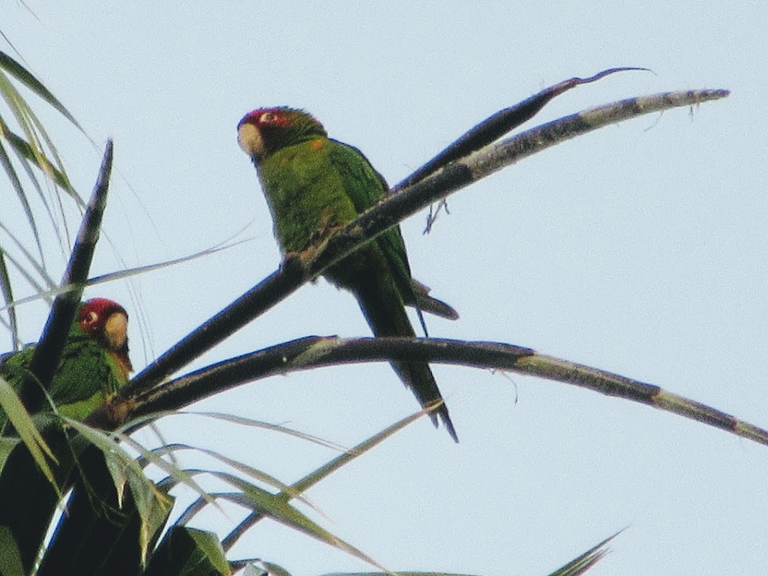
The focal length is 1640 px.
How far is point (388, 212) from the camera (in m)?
0.880
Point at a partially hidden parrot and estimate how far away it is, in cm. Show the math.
Location: (327, 206)
Endpoints: (265, 109), (456, 441)
Apparent size = sqrt((456 - 265)^2 + (441 - 109)^2) = 383 px
Real size: about 34.0 cm
Distance = focal length * real size / apparent size = 1640 * 34.0 / 383 = 145.6 cm
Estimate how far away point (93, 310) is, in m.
1.501
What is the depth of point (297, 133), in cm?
152.6
